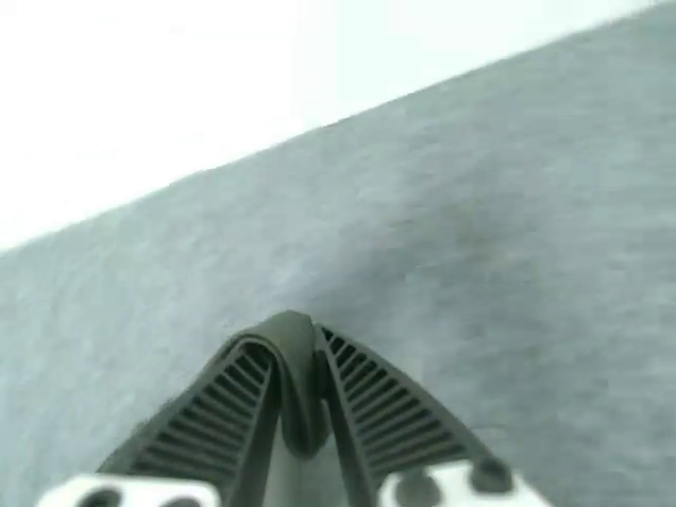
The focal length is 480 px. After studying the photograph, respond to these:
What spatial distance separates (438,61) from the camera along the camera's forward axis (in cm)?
37.1

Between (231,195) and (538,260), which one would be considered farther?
(231,195)

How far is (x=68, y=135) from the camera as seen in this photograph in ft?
1.148

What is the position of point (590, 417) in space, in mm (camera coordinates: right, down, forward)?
(150, 96, 282)

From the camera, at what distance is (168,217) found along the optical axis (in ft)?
1.308

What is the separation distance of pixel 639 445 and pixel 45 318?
429 mm

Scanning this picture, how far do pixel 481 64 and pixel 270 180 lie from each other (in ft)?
0.630

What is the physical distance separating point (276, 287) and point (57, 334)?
0.603 feet

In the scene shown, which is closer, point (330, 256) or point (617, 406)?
point (617, 406)

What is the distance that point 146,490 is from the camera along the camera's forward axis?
0.235 feet

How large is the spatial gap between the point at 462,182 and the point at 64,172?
30.6cm

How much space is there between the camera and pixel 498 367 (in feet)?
0.992

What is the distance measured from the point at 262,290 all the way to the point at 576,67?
0.967 feet

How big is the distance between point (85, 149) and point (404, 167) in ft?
0.794

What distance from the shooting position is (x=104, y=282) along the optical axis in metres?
0.390

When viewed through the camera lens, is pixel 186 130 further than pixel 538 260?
Yes

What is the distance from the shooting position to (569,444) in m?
0.279

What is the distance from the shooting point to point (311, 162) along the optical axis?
1.272 feet

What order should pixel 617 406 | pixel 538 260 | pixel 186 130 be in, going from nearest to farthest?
pixel 617 406 → pixel 538 260 → pixel 186 130

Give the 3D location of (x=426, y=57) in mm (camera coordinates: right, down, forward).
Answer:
(69, -150, 363)

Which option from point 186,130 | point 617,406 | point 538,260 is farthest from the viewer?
point 186,130

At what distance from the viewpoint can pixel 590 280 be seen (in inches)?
12.19

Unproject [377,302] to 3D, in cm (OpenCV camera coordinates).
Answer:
(2.9, 3.4, 33.4)
